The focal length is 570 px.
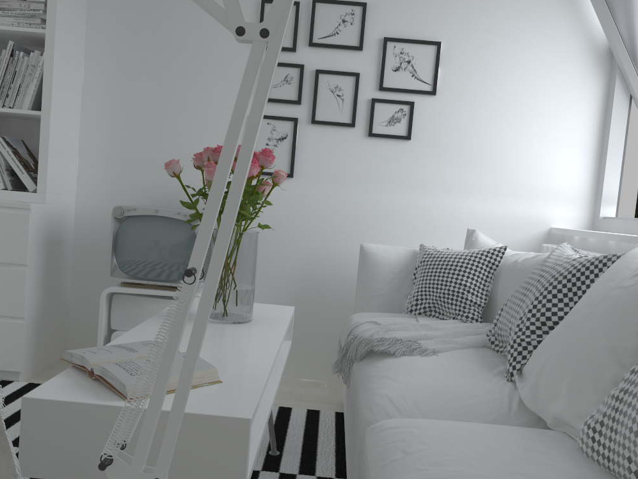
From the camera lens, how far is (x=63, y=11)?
2682 millimetres

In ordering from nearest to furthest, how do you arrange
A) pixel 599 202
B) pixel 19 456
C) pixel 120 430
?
pixel 120 430 < pixel 19 456 < pixel 599 202

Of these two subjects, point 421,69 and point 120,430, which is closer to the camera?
point 120,430

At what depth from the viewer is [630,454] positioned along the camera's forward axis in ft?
3.38

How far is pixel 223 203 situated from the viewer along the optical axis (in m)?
1.88

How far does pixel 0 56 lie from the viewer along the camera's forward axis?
2901mm

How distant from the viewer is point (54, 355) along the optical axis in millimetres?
2898

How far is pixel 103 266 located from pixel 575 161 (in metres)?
2.51

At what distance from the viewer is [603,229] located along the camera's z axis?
279cm

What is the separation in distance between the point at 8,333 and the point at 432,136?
2.24 m

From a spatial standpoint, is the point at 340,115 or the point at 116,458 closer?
the point at 116,458

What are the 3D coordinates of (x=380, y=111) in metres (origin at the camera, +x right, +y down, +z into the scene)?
(0.31, -0.65, 2.90)

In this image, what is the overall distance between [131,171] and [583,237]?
2283 millimetres

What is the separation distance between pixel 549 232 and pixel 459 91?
2.81 feet

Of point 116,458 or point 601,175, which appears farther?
point 601,175

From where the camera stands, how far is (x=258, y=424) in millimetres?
1419

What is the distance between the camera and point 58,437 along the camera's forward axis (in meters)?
1.11

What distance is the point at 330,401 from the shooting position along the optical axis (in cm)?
271

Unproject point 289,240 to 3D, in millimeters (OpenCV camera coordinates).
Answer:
(-154, 5, 2965)

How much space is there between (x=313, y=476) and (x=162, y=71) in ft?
6.88

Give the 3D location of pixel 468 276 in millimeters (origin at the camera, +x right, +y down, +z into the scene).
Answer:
(626, 157, 2371)

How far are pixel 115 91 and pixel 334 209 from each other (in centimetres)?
129

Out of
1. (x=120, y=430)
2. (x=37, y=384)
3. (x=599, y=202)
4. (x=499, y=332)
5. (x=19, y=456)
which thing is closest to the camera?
(x=120, y=430)
